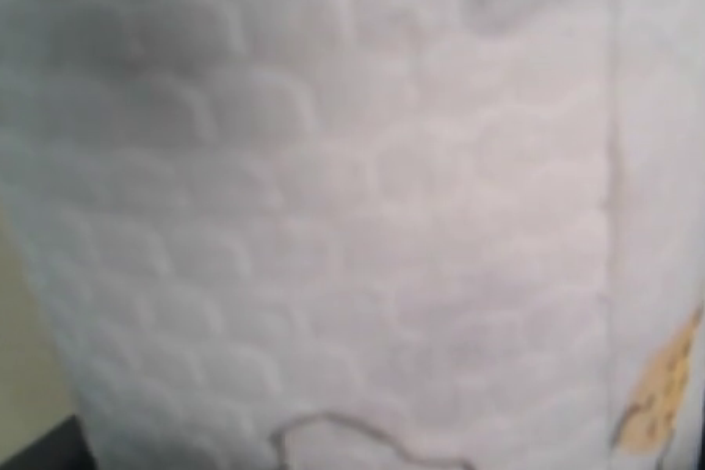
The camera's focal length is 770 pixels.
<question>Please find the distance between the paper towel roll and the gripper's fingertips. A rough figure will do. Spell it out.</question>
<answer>eight centimetres</answer>
